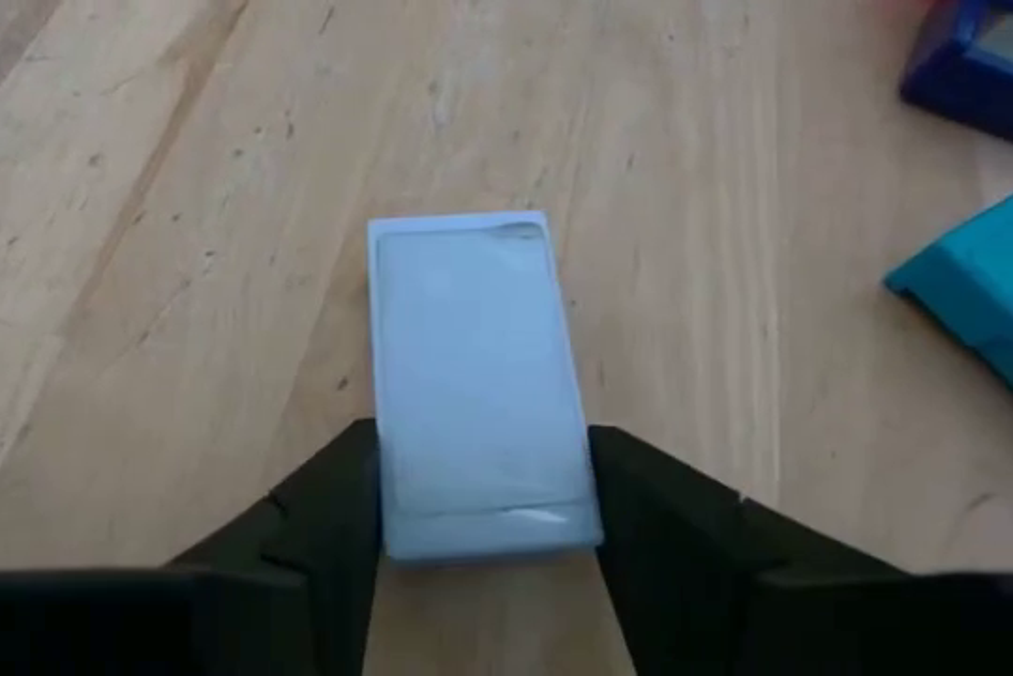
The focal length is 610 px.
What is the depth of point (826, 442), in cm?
11.2
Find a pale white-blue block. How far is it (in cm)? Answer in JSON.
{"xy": [488, 485], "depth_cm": 9.5}
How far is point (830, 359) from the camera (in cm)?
11.8
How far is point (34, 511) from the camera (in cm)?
9.4
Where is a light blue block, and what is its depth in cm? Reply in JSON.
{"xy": [959, 278], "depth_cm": 11.2}
